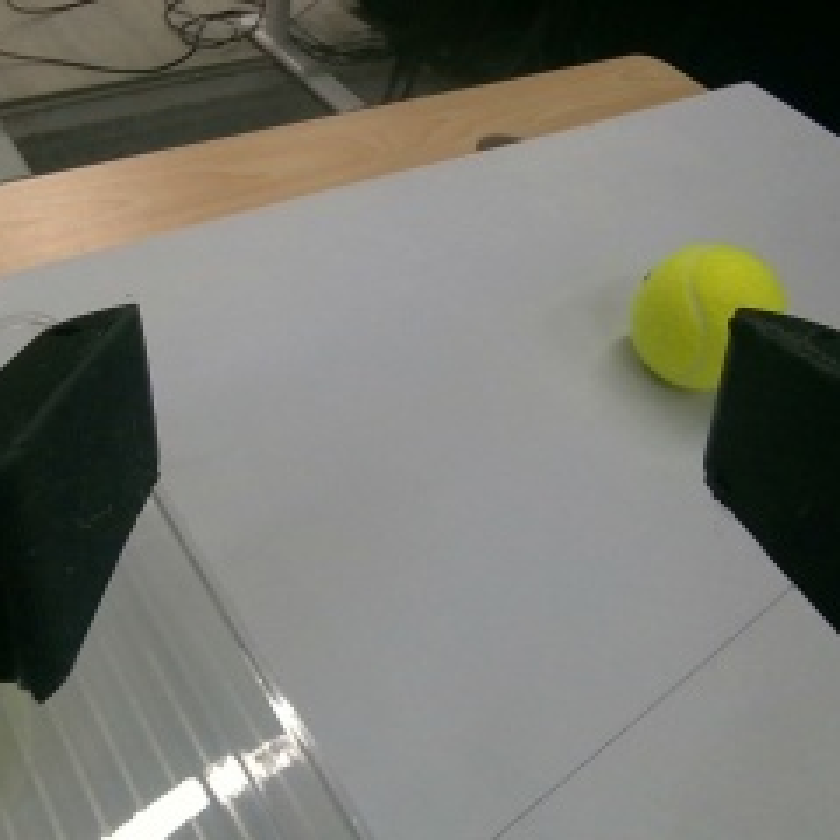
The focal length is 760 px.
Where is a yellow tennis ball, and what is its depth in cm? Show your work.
Position in the image: (701, 313)
Opposite edges: (650, 368), (751, 252)
Size in pixels = √((751 - 650)² + (368 - 252)²) = 154 px
Actual size ≈ 6.5 cm
Distance = focal length × actual size / size in pixels = 760 × 6.5 / 154 = 32.1 cm
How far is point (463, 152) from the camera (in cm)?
52.1
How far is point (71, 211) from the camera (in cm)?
41.1
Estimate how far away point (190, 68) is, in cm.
189.3
